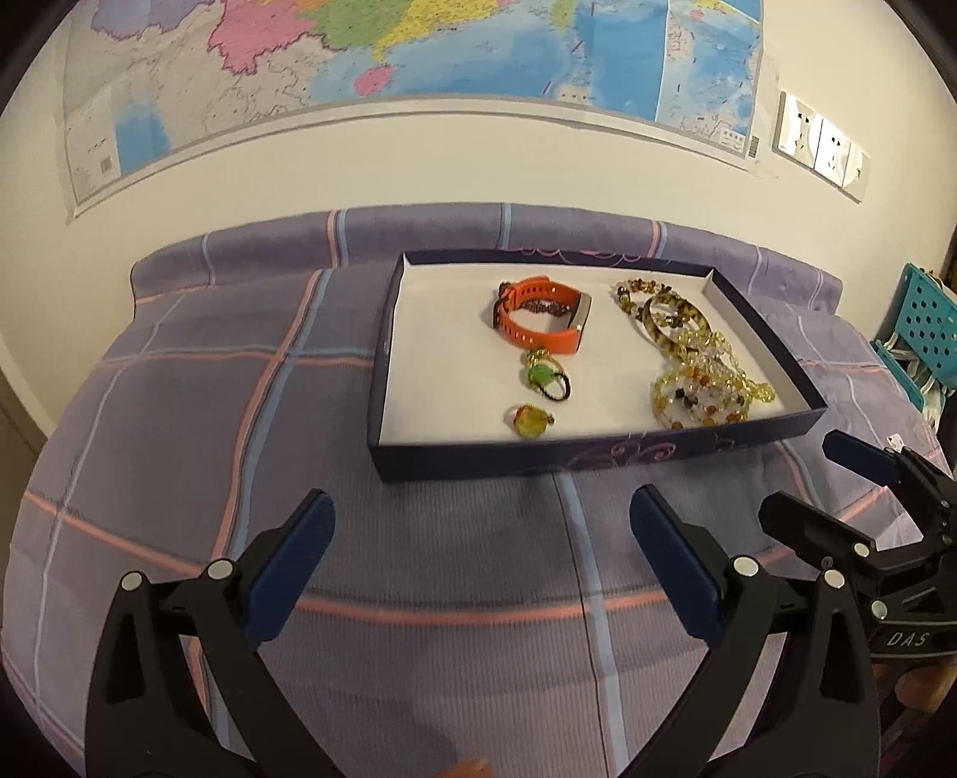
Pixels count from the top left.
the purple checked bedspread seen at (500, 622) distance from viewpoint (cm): 12
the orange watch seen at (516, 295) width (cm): 6
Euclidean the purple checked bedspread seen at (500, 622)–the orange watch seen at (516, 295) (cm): 21
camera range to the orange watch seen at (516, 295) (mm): 255
